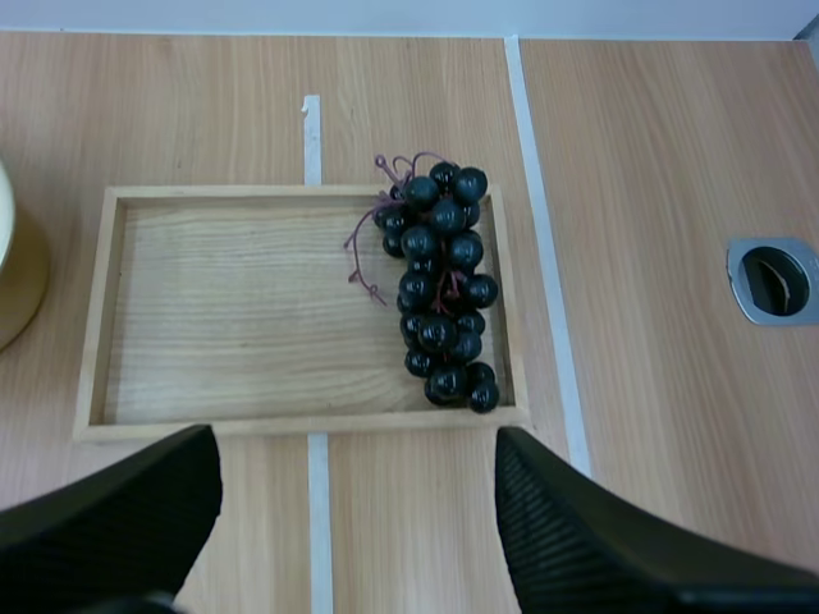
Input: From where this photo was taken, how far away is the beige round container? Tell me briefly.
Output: Estimated at 28.5 cm.
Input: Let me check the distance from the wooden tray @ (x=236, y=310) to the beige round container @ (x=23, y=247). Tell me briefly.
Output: ~12.3 cm
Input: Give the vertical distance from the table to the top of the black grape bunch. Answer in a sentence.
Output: Its top is 7.8 cm up.
